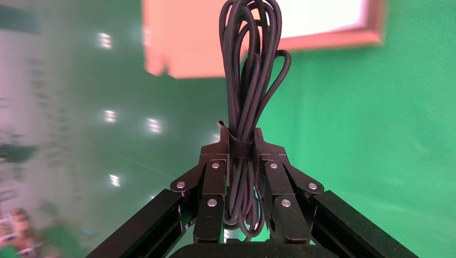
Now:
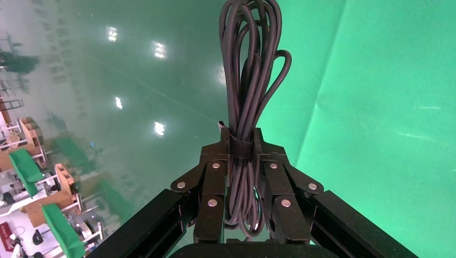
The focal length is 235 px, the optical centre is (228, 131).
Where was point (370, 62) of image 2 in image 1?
[332, 143]
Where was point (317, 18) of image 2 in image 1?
[280, 111]
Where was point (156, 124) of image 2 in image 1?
hidden
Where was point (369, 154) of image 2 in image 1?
hidden
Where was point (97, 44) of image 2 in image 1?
[92, 139]
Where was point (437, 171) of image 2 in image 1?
[421, 239]
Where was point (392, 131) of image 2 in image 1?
[368, 203]
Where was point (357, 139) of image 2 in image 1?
hidden
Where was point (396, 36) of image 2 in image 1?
[347, 122]
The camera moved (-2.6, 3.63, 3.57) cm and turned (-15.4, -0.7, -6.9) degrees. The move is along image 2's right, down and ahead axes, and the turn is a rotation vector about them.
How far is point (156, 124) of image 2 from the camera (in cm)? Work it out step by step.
In image 1: hidden, so can't triangulate
Estimated depth ≈ 68.1 cm
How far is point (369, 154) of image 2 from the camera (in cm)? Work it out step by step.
In image 1: hidden, so can't triangulate
Estimated depth ≈ 35.6 cm
